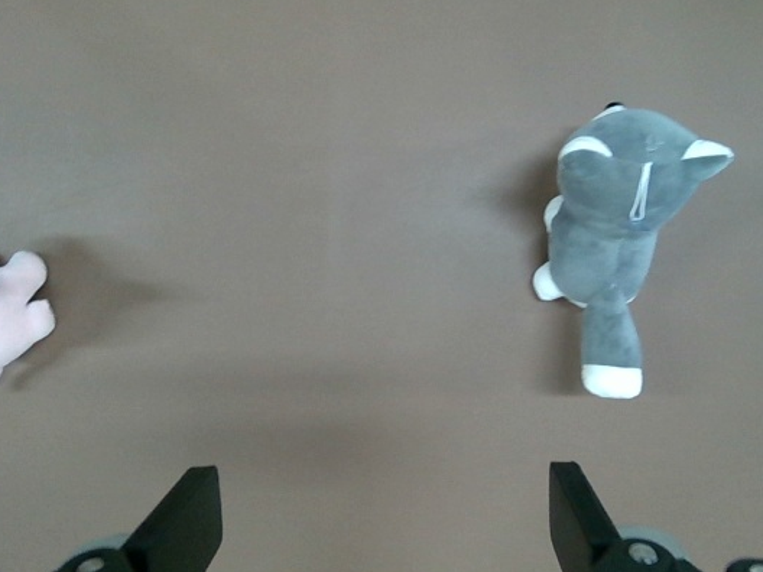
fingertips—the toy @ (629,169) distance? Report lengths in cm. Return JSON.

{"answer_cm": 36.8}

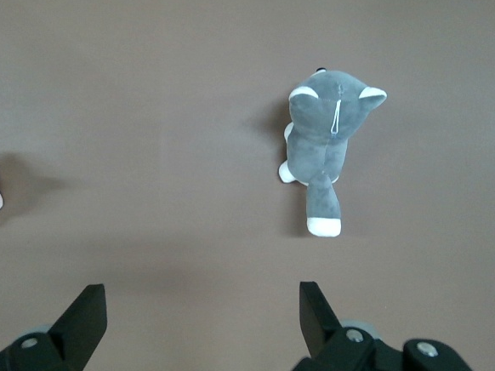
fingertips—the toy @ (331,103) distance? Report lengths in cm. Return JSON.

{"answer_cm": 37.8}

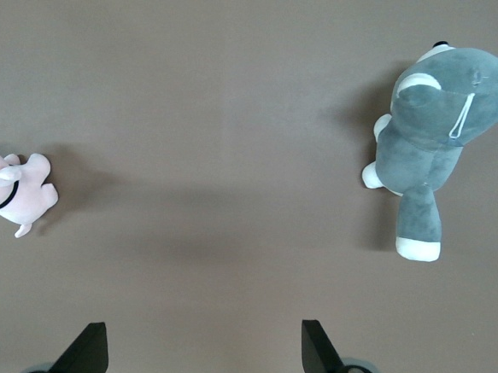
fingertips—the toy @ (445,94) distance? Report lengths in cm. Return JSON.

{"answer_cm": 35.0}

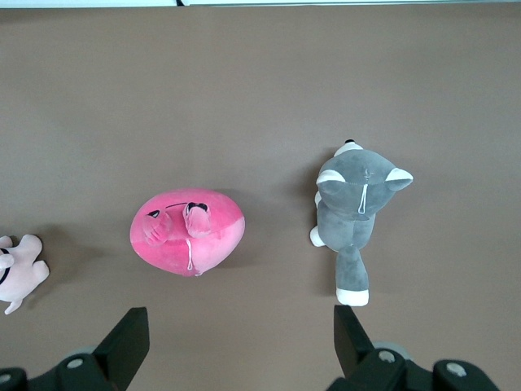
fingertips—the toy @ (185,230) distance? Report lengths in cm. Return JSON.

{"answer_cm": 31.2}

